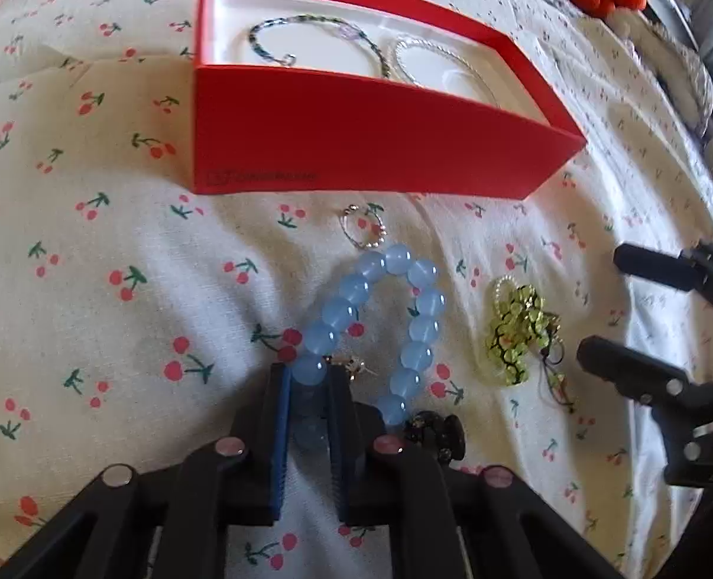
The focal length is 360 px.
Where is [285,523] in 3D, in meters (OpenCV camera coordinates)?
(-0.019, 0.070, 0.091)

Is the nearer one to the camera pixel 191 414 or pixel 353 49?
pixel 191 414

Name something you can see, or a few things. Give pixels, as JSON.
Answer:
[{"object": "small wire ring", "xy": [364, 225]}, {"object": "blue bead bracelet", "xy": [381, 328]}]

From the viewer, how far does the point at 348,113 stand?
0.104 meters

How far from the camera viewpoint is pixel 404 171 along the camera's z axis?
0.141 meters

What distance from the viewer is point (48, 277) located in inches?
3.32

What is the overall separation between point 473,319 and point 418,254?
0.116ft

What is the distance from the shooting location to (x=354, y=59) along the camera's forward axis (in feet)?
0.423

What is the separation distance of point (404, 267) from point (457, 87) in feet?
0.312

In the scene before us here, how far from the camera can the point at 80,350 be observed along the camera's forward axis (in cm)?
8.4

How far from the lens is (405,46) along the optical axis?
0.147m

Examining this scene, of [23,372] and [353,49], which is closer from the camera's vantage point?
[23,372]

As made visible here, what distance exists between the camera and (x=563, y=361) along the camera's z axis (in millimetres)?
161

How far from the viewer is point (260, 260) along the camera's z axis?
11.9 centimetres

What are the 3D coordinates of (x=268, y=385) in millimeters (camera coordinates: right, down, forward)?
(-25, 28, 99)

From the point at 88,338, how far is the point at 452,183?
155 mm

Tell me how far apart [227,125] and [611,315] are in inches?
8.26
